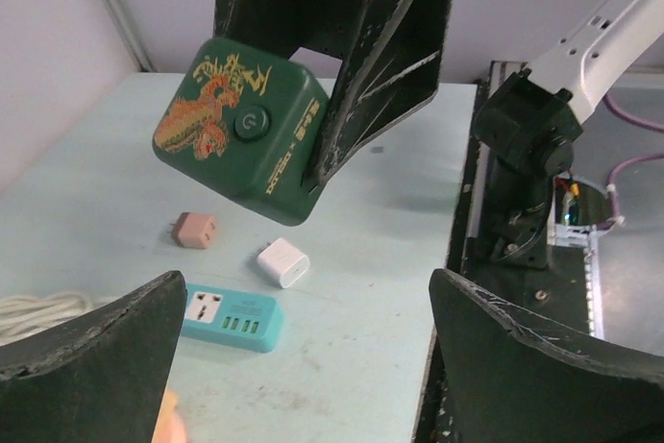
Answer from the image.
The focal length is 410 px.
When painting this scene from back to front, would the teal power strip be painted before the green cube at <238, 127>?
yes
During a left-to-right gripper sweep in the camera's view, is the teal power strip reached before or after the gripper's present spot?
before
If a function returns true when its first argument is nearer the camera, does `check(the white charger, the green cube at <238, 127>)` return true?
no
